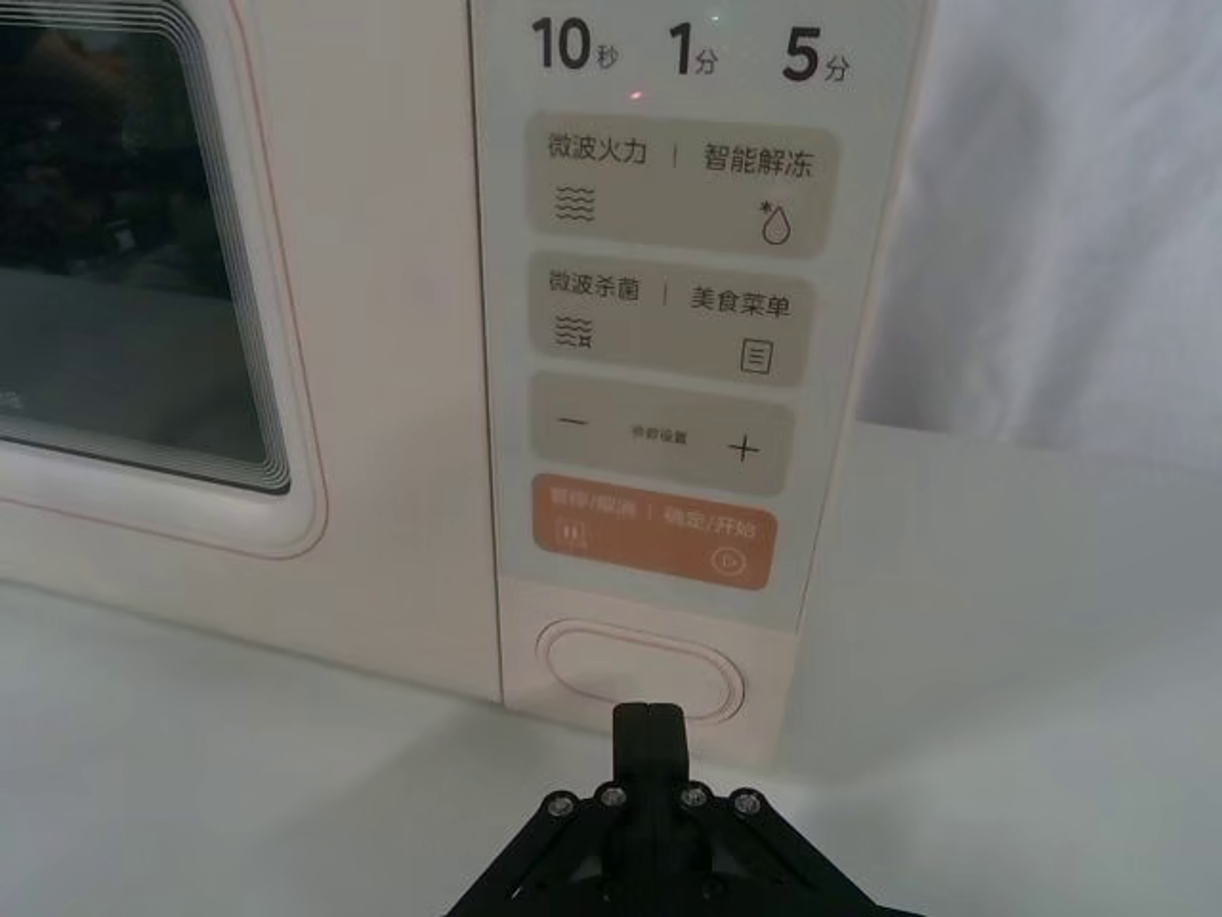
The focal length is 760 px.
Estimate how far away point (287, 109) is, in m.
0.15
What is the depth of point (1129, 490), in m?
0.38
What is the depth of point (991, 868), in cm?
20.3
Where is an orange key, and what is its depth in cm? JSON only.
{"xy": [655, 532], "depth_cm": 18.0}
